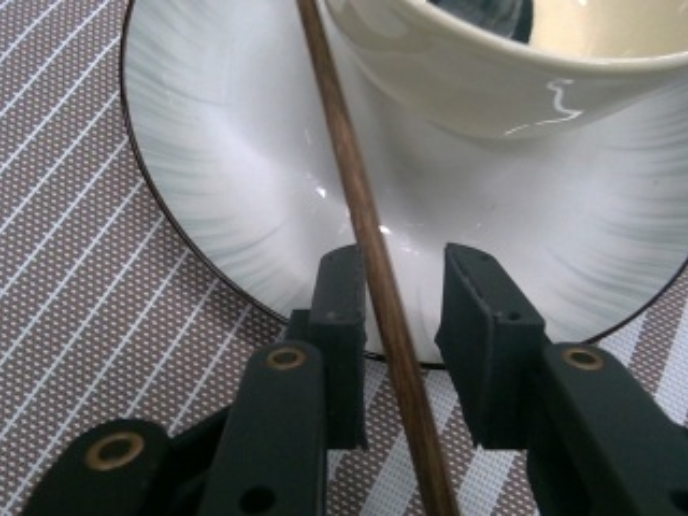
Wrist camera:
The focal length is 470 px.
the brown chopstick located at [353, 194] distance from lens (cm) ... 14
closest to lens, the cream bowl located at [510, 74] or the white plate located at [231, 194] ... cream bowl
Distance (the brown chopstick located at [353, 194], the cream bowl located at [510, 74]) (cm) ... 6
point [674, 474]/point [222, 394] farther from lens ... point [222, 394]
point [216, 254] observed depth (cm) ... 12
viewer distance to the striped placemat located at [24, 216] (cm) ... 15
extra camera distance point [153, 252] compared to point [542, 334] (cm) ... 7
